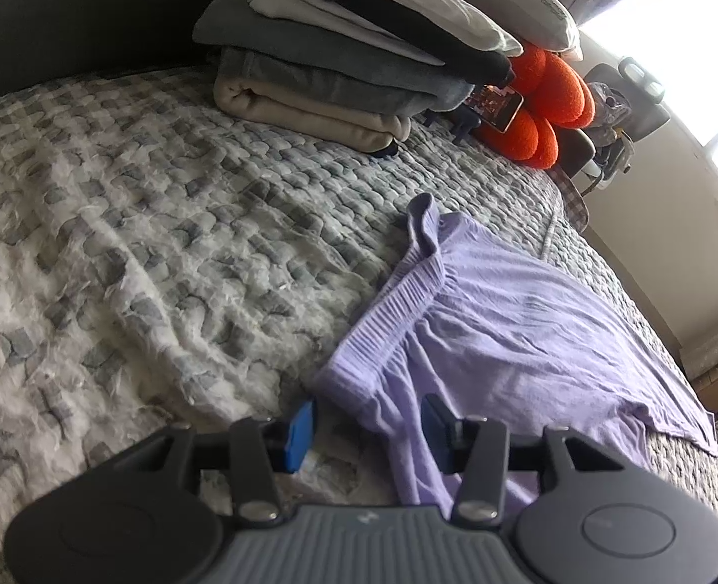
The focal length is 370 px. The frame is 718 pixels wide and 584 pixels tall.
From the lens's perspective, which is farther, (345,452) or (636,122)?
(636,122)

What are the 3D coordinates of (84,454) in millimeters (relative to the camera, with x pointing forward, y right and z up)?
(101, -103, -58)

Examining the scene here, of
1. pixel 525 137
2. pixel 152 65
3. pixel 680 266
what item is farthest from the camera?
pixel 680 266

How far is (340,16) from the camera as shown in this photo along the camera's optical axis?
0.234 meters

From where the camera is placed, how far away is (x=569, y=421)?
0.682 feet

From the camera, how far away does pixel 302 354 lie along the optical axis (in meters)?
0.178

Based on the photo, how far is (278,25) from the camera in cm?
23.4

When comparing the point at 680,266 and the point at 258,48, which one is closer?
the point at 258,48

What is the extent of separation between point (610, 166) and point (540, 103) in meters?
1.229

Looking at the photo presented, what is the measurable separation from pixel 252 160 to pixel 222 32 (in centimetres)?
11.2

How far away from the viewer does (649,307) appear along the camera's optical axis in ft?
6.576

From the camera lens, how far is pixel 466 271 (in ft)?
0.936

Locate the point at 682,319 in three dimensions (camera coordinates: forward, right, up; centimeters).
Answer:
(188.1, 225.7, -14.7)

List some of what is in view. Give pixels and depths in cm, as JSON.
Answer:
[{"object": "quilted bedspread", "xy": [147, 222], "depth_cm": 18.8}, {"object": "lilac garment", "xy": [501, 322], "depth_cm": 26.0}]

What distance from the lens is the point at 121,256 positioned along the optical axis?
0.512ft

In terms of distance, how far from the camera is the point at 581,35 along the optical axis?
5.030 feet

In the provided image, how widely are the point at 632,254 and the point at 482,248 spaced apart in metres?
2.370

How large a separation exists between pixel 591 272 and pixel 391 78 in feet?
1.168
